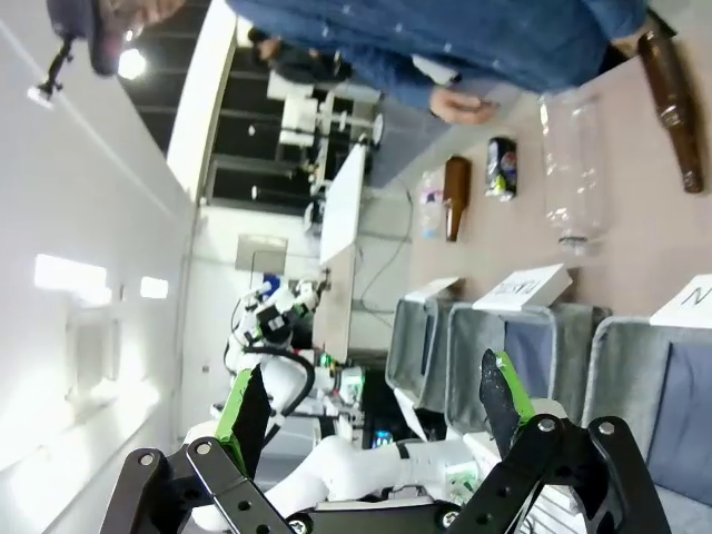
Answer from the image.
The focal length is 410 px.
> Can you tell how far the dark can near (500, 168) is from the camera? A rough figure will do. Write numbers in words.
Seventy-one centimetres.
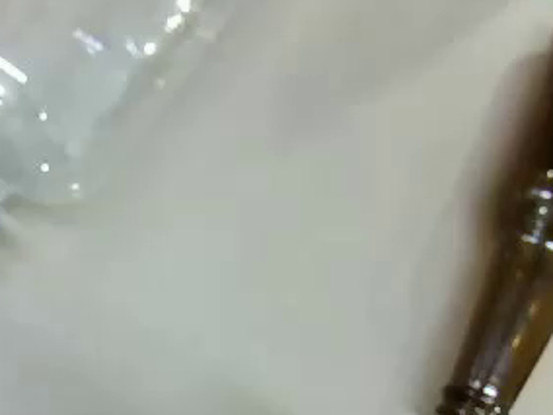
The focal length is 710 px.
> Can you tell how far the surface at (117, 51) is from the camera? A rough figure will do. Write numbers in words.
Twenty-seven centimetres.
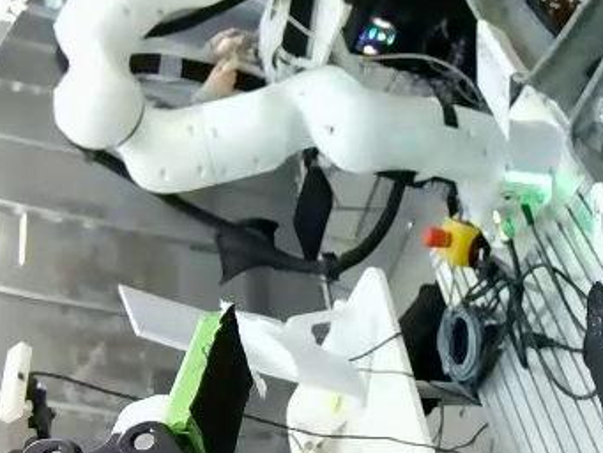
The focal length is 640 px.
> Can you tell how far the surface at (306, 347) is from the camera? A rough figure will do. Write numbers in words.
One hundred seventeen centimetres.
